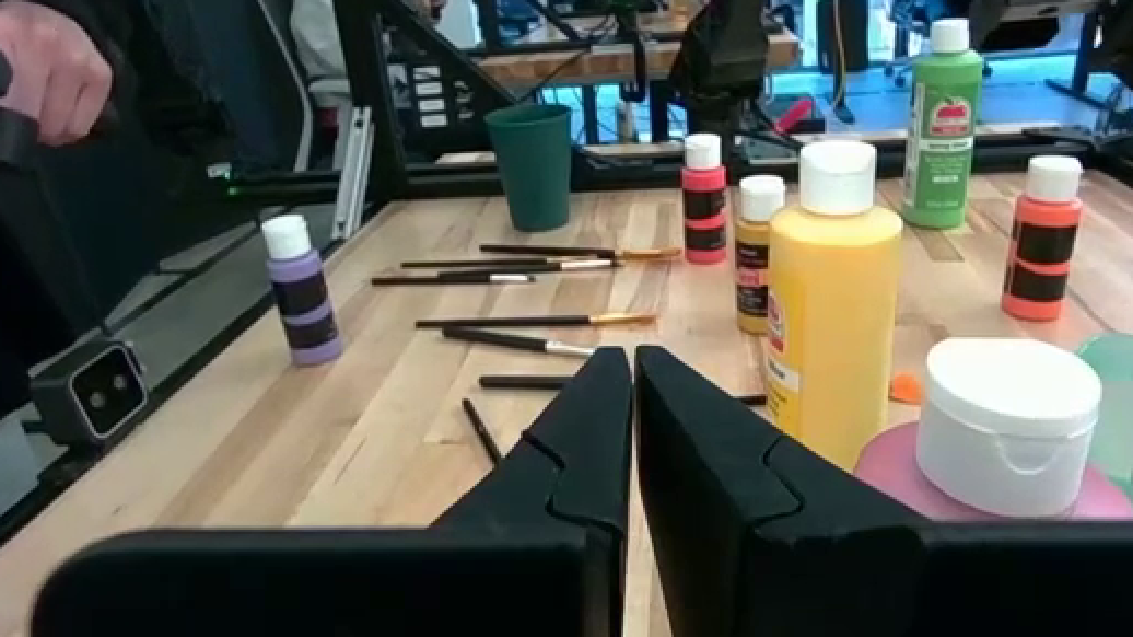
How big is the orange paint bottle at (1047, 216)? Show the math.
Actual size ≈ 10.4 cm
Opposite edges: (1027, 320), (1060, 157)
Apparent size = √((1060 − 1027)² + (320 − 157)²) = 166 px
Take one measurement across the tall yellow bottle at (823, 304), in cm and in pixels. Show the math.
Actual size ≈ 4.6 cm
Opposite edges: (771, 302), (895, 308)
Apparent size = √((895 − 771)² + (308 − 302)²) = 124 px
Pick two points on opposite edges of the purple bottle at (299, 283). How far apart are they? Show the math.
Actual size ≈ 10.1 cm
Opposite edges: (282, 218), (320, 361)
Apparent size = √((320 − 282)² + (361 − 218)²) = 148 px
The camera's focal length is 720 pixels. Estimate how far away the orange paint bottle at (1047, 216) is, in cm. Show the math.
Distance from the camera = focal length × actual size / apparent size = 720 × 10.4 / 166 = 45.1 cm
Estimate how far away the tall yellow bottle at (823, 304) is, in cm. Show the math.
Distance from the camera = focal length × actual size / apparent size = 720 × 4.6 / 124 = 26.7 cm
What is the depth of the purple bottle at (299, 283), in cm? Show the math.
Distance from the camera = focal length × actual size / apparent size = 720 × 10.1 / 148 = 49.1 cm
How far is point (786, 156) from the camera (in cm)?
76.2
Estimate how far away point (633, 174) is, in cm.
76.1
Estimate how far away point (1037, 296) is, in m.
0.442
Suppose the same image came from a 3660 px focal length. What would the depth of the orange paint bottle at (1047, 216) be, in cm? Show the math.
Distance from the camera = focal length × actual size / apparent size = 3660 × 10.4 / 166 = 229.3 cm
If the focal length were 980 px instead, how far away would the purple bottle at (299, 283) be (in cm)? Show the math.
Distance from the camera = focal length × actual size / apparent size = 980 × 10.1 / 148 = 66.9 cm
